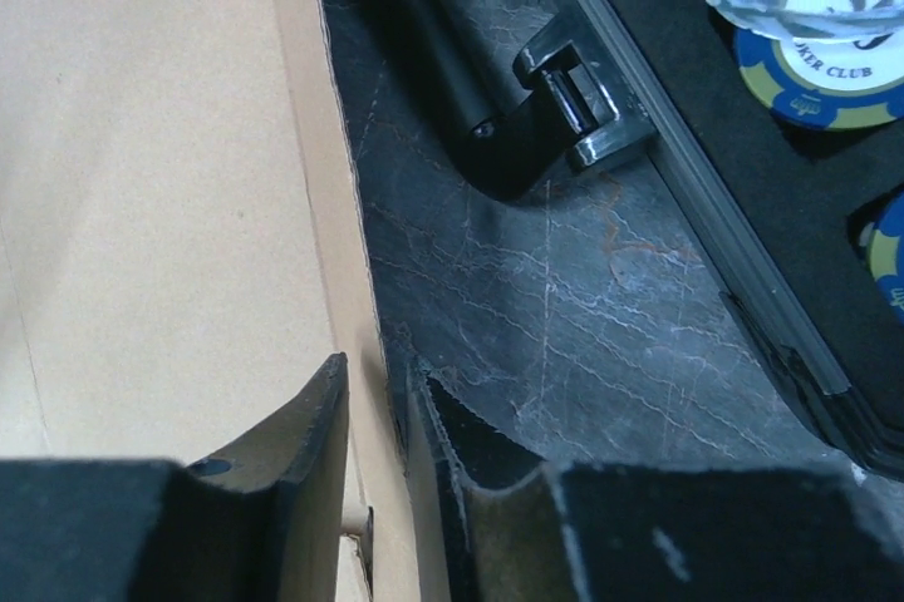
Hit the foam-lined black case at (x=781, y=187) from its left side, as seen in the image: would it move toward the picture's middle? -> no
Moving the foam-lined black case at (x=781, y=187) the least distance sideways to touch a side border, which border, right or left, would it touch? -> right
